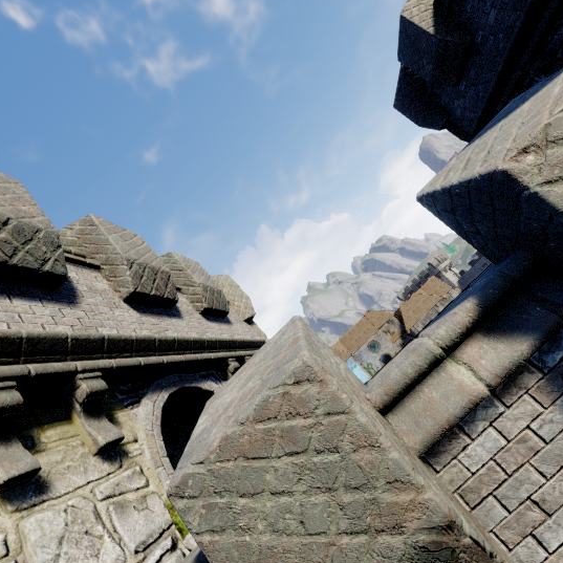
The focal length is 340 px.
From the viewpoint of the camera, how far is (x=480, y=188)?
90.0 inches

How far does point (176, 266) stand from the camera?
27.9 ft

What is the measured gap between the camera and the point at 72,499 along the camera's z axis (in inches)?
124

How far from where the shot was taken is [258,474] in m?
2.08

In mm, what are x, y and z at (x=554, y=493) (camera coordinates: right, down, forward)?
(1758, 1367, 2036)

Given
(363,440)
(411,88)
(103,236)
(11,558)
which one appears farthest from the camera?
(411,88)

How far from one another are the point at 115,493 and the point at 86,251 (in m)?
4.17

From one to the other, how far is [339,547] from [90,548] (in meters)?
2.38

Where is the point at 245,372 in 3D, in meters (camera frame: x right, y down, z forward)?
(-0.32, 0.86, 3.12)

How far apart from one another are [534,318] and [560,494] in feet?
3.71

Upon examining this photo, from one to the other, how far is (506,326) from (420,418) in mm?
892

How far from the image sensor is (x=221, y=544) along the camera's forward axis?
206 cm

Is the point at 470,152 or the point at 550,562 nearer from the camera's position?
the point at 550,562

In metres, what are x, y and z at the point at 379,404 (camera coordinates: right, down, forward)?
(0.73, 0.92, 2.44)

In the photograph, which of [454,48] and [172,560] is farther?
[454,48]

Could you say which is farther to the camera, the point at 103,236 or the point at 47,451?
the point at 103,236

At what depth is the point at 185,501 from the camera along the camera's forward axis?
2.18 meters

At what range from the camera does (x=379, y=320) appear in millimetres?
51652

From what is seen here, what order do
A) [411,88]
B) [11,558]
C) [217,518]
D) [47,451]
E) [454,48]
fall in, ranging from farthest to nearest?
[411,88], [454,48], [47,451], [11,558], [217,518]

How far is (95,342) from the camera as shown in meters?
4.38

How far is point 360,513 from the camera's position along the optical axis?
1.87 meters

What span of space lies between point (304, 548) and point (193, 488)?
0.79 meters

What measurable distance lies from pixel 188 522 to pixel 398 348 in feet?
171
